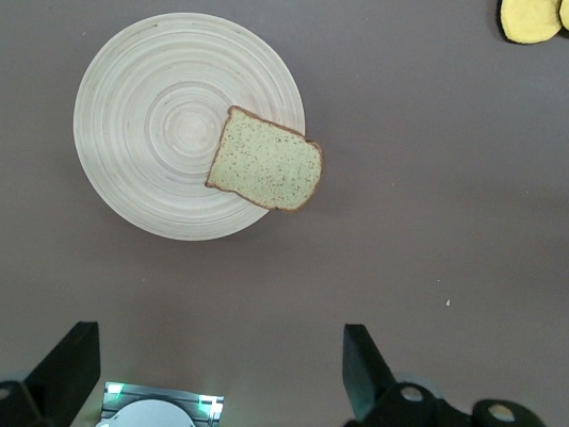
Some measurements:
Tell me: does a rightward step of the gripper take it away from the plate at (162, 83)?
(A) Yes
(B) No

A

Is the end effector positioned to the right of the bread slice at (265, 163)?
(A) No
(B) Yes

A

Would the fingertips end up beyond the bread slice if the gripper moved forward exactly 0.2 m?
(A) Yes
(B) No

B

